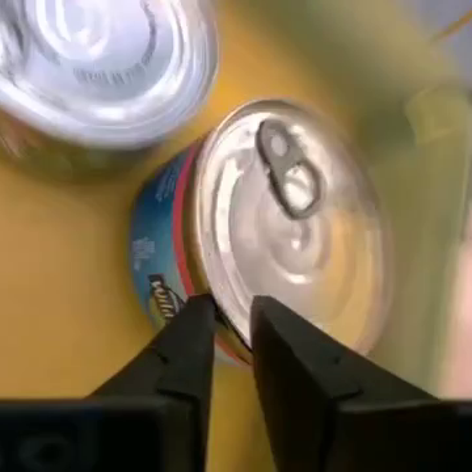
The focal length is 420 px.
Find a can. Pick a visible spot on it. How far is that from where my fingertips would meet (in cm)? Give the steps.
Where the fingertips would meet: at (231, 311), depth ≈ 10.9 cm
Can: at (257, 222), depth ≈ 13.6 cm
Forward = object depth − fingertip depth = 13.6 − 10.9 = 2.7 cm
Right of the fingertips ≈ 1.1 cm
Down from the fingertips ≈ -2.4 cm
Distance = √(forward² + right² + down²) = √(2.7² + 1.1² + (-2.4)²) = 3.8 cm
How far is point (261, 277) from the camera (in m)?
0.132
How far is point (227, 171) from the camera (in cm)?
13.3
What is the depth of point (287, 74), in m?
0.223
